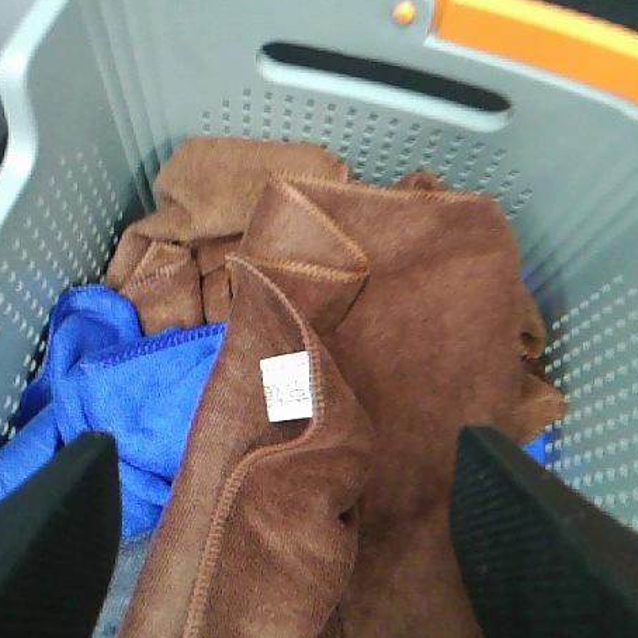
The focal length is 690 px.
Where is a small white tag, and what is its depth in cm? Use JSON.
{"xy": [287, 387], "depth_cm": 27.6}
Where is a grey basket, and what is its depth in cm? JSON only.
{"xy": [624, 287], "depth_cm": 29.5}
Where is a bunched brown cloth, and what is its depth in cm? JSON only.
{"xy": [196, 224], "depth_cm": 34.6}
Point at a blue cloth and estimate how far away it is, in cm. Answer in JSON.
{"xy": [104, 384], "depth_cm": 30.4}
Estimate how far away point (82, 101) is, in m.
0.293
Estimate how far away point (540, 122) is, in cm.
30.3
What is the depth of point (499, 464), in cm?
10.1
